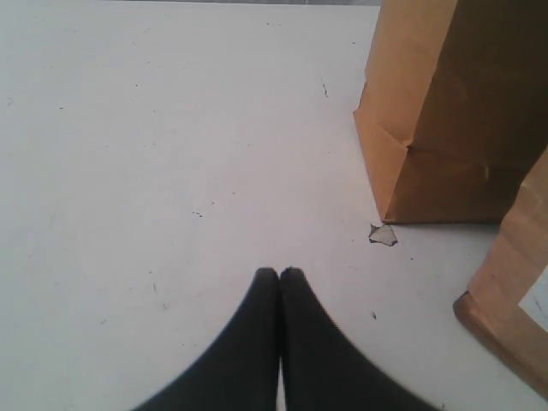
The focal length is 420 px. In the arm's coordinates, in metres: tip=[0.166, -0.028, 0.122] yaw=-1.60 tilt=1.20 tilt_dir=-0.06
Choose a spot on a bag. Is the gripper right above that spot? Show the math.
Bag: pixel (449, 112)
Going straight down, the gripper lands: below the image
Gap right in the image ≈ 0.108 m
Gap up in the image ≈ 0.152 m
Image right, in the arm's axes = (cos(yaw), sin(yaw)) = (cos(-1.60), sin(-1.60)) = (-0.029, -1.000)
Image up, in the arm's axes = (-sin(yaw), cos(yaw)) = (1.000, -0.029)
Move = gap right * image right + gap up * image up = 0.108 * (-0.029, -1.000) + 0.152 * (1.000, -0.029) = (0.149, -0.112) m
New position = tip + move = (0.166, -0.028) + (0.149, -0.112) = (0.315, -0.140) m
Distance to move = sqrt(0.149^2 + (-0.112)^2) = 0.186 m
Lined up (within 0.02 m)? 0.186 >= 0.02, so no
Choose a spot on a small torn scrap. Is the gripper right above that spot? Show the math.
Small torn scrap: pixel (383, 235)
Going straight down, the gripper lands: below the image
Gap right in the image ≈ 0.090 m
Gap up in the image ≈ 0.141 m
Image right, in the arm's axes = (cos(yaw), sin(yaw)) = (cos(-1.60), sin(-1.60)) = (-0.029, -1.000)
Image up, in the arm's axes = (-sin(yaw), cos(yaw)) = (1.000, -0.029)
Move = gap right * image right + gap up * image up = 0.090 * (-0.029, -1.000) + 0.141 * (1.000, -0.029) = (0.138, -0.094) m
New position = tip + move = (0.166, -0.028) + (0.138, -0.094) = (0.304, -0.122) m
Distance to move = sqrt(0.138^2 + (-0.094)^2) = 0.167 m
Lined up (within 0.02 m)? 0.167 >= 0.02, so no
